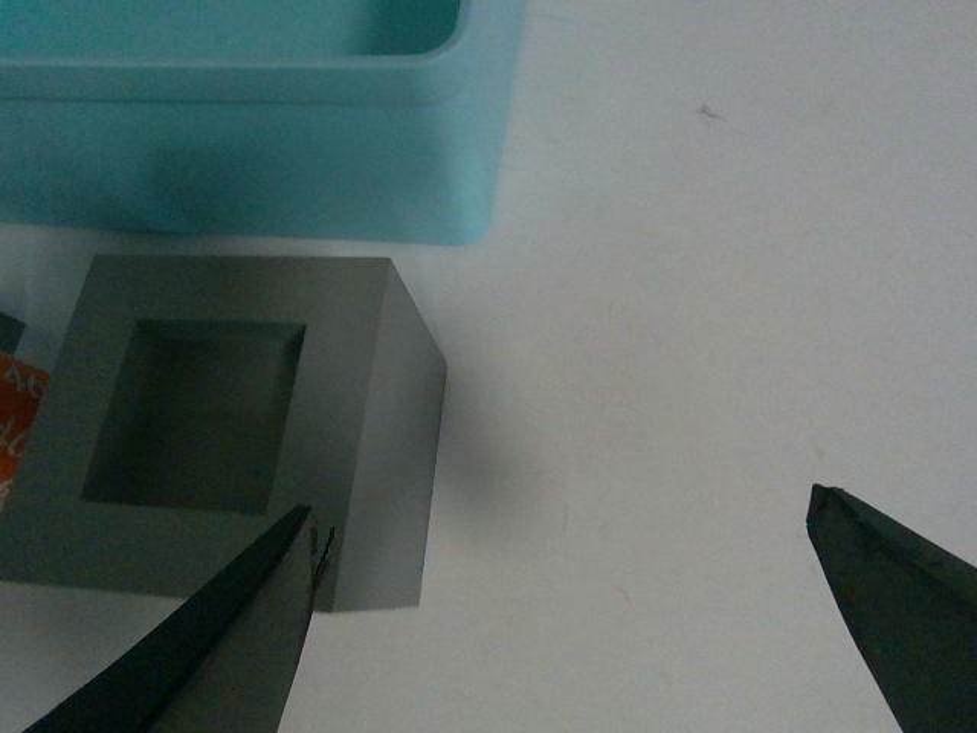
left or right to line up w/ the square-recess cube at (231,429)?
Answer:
For the square-recess cube at (231,429), it's left.
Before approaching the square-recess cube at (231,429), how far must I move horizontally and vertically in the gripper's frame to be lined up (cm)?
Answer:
Shift 7.9cm left and 2.7cm down.
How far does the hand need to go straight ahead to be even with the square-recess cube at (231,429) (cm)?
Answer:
Something like 6.1cm.
